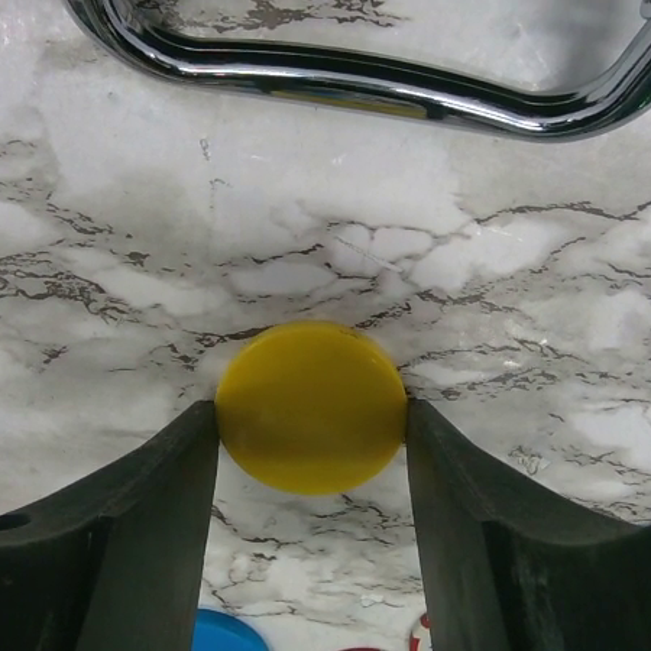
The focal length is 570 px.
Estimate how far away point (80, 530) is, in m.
0.069
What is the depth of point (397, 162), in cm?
12.7
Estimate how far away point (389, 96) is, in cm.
11.5
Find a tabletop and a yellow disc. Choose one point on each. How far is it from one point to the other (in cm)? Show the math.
Tabletop: pixel (45, 206), depth ≈ 13.1 cm
Yellow disc: pixel (311, 405), depth ≈ 14.2 cm
Gap in the image plane ≈ 7.8 cm
Depth gap = 14.2 - 13.1 = 1.1 cm
Straight-line distance = sqrt(gap in the image plane^2 + depth gap^2) = sqrt(7.8^2 + 1.1^2) = 7.9 cm
